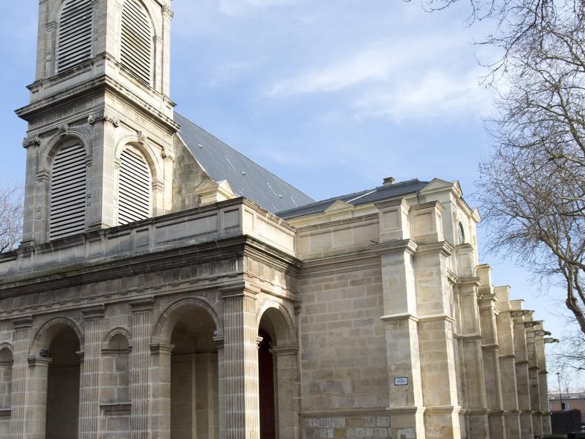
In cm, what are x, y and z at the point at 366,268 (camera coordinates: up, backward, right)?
(-140, -2018, 213)

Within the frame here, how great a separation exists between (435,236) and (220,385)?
7.47m

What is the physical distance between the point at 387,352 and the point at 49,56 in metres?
17.4

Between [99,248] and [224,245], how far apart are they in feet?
16.4

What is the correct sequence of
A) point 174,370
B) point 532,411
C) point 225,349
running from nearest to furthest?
point 225,349, point 174,370, point 532,411

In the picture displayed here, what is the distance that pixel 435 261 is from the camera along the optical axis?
65.6ft

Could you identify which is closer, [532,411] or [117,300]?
[117,300]

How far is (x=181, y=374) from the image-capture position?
22.0 m

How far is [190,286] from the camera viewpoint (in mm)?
19021

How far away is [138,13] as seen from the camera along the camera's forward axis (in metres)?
26.8

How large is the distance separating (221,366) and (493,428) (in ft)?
48.7

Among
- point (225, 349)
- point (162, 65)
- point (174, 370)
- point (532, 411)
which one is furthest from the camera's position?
point (532, 411)

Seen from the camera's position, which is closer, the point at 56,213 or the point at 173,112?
the point at 56,213

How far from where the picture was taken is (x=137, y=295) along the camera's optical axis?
64.9 feet

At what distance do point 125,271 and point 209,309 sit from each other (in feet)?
10.5

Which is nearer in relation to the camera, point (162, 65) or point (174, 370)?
point (174, 370)

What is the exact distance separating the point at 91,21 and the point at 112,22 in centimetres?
112

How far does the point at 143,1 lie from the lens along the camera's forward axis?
1062 inches

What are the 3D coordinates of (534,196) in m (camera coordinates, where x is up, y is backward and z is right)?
(0.80, -24.20, 8.24)

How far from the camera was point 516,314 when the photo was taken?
3786 centimetres

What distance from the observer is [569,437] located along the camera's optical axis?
2771 cm

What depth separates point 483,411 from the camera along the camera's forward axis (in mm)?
25598

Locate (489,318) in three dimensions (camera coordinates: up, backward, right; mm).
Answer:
(-4255, -30794, 8493)
